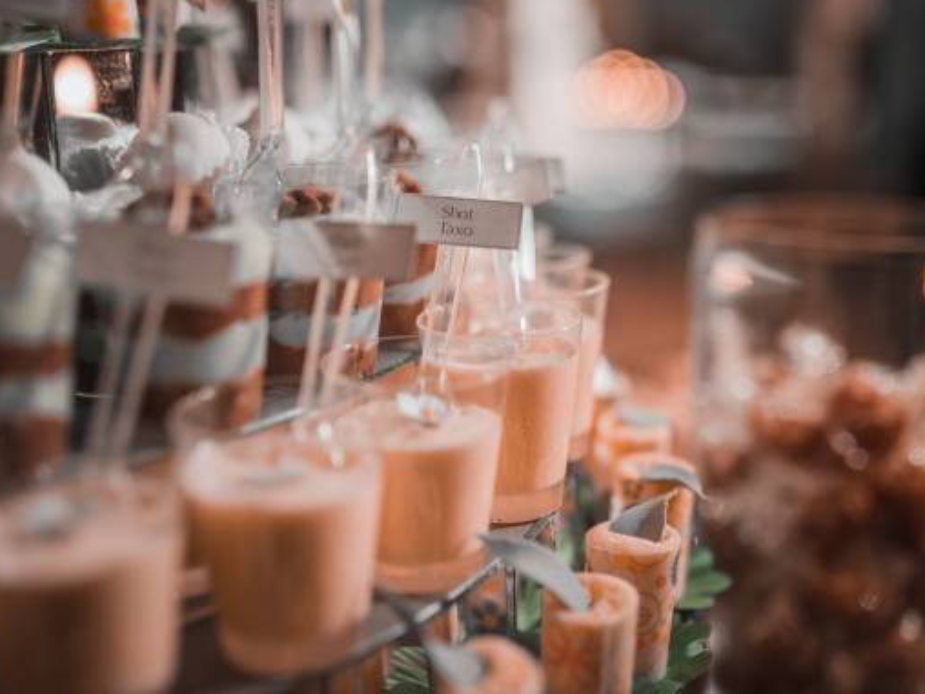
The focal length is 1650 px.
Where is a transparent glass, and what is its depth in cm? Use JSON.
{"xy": [283, 534], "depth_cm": 41.9}
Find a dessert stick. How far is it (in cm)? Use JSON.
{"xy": [146, 343], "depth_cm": 42.8}
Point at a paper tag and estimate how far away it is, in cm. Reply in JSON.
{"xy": [155, 263], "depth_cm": 42.1}
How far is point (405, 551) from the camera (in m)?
0.470
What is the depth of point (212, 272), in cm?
42.1
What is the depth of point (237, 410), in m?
0.460
